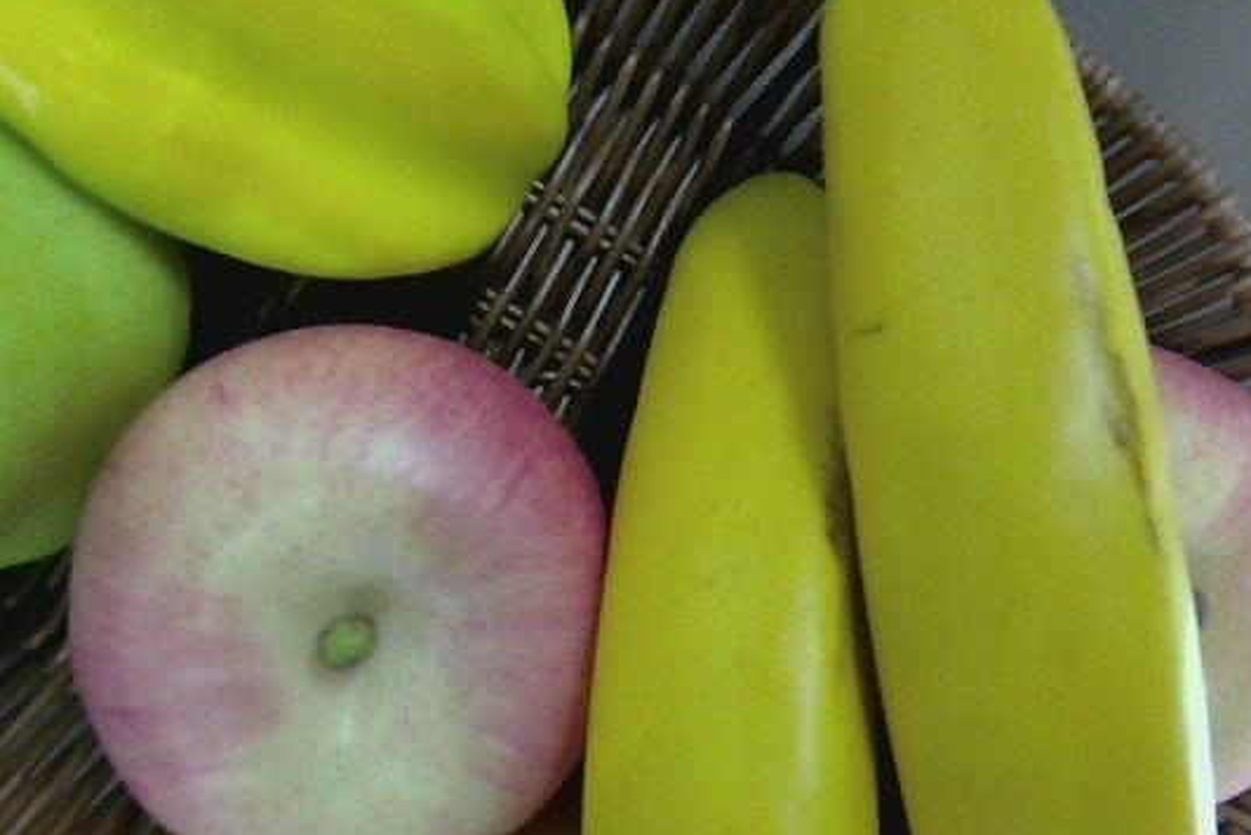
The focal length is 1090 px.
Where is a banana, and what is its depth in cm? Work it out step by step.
Location: (1031, 622)
Edges: (856, 521), (1168, 477)
Size in pixels = sqrt((1168 - 856)^2 + (521 - 477)^2) = 315 px
Physical size ≈ 3.8 cm
Distance = focal length * physical size / size in pixels = 1090 * 3.8 / 315 = 13.1 cm
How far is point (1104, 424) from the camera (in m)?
0.13
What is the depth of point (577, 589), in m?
0.16
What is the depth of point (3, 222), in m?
0.14
